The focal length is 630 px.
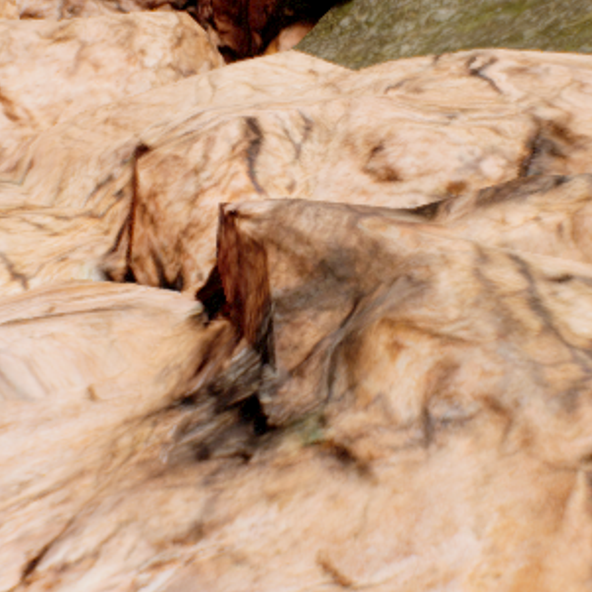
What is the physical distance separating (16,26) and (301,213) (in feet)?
88.3

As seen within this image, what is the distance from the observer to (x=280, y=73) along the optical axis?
67.7 ft

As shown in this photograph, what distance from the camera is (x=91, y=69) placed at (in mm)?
27890

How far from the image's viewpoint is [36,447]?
8.66 meters

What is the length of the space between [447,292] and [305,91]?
1250 centimetres

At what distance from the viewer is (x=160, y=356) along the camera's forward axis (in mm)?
10386

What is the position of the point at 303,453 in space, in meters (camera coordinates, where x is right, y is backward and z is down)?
(0.09, -6.52, 1.44)

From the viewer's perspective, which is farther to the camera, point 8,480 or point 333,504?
point 8,480

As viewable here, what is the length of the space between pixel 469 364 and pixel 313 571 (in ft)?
7.25

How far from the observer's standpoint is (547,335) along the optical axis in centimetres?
628

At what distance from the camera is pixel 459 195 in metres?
9.96

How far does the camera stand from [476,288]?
23.6ft

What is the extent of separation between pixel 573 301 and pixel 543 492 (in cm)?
292

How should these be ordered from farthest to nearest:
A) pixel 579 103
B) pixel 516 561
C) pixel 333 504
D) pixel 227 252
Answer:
pixel 579 103
pixel 227 252
pixel 333 504
pixel 516 561

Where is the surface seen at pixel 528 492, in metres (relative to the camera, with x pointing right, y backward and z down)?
(1.74, -5.00, 1.40)

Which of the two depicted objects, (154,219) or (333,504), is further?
(154,219)

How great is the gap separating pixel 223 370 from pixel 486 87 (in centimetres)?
891

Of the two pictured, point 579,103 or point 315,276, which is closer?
point 315,276

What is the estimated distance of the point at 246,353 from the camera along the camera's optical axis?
8.95m

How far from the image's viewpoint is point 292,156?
1251 centimetres

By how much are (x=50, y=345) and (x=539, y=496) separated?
292 inches

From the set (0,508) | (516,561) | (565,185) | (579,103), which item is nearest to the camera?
(516,561)

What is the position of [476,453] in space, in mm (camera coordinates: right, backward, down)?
(1520, -5554, 1242)
